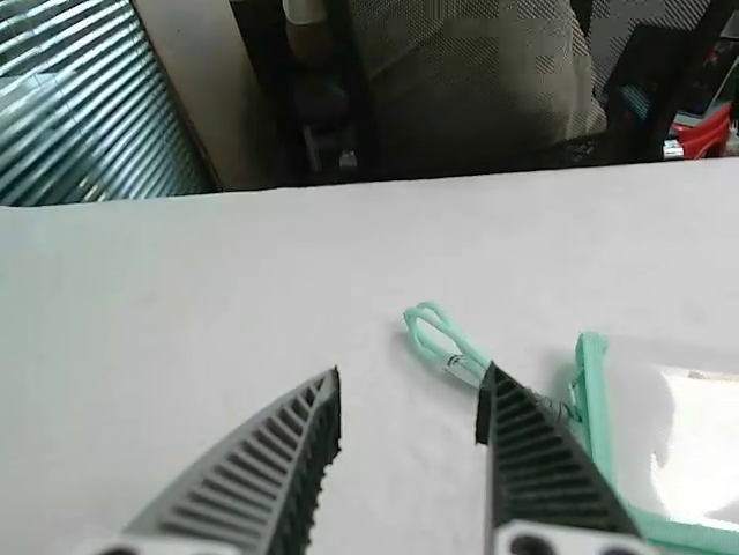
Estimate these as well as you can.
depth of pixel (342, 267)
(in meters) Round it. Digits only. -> 0.38
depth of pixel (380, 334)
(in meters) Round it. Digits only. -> 0.34
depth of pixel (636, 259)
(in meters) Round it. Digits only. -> 0.37
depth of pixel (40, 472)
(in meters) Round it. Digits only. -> 0.29
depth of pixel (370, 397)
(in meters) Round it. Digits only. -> 0.31
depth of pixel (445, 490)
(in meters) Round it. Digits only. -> 0.27
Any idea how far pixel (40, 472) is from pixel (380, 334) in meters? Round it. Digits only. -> 0.21
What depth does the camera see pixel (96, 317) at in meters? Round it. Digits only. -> 0.36
